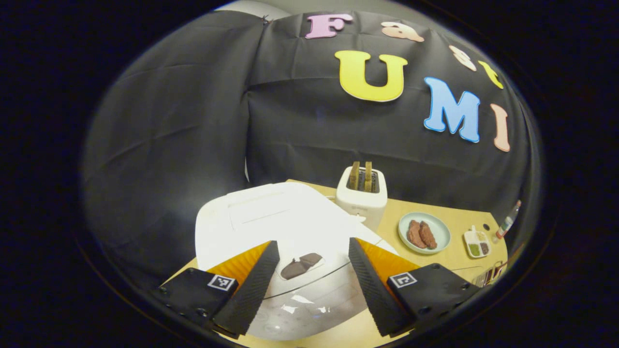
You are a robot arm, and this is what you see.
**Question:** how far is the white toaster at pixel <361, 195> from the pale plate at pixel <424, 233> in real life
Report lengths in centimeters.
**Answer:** 27.8 cm

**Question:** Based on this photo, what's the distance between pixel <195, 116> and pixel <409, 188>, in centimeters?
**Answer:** 112.3 cm

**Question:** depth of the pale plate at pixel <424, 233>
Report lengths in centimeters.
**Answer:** 35.9 cm

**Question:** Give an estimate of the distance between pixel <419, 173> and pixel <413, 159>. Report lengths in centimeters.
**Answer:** 8.3 cm

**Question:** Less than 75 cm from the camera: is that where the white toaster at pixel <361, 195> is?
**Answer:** Yes

